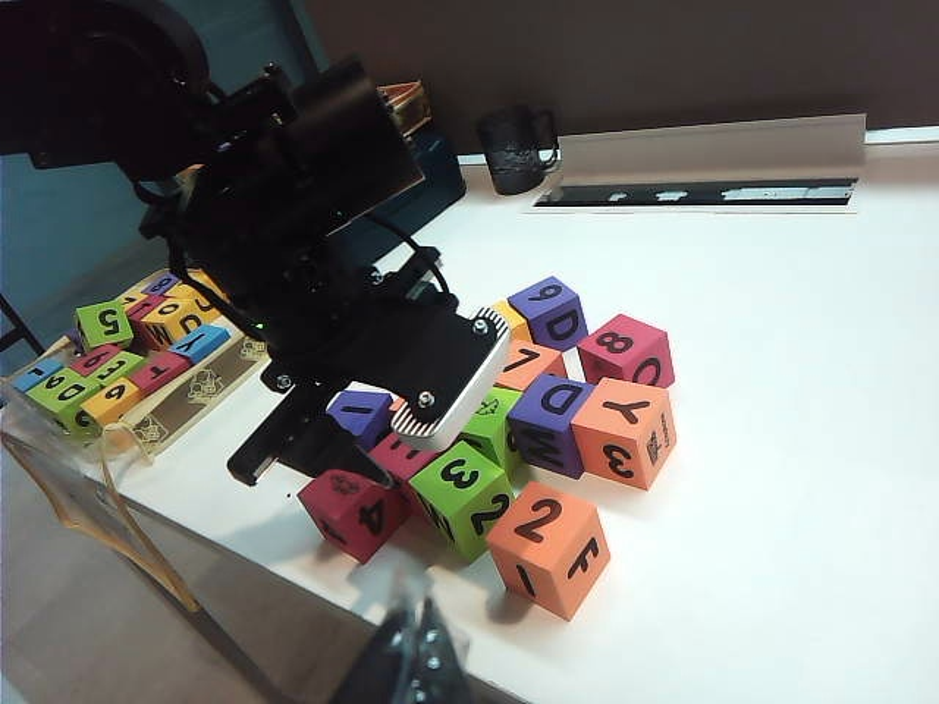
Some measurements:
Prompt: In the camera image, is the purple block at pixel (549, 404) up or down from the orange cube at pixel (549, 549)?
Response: up

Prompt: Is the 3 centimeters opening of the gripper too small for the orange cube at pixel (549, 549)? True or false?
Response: true

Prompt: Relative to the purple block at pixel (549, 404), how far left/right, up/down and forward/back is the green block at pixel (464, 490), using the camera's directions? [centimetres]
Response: 6.1 centimeters to the left, 5.4 centimeters down, 4.4 centimeters back

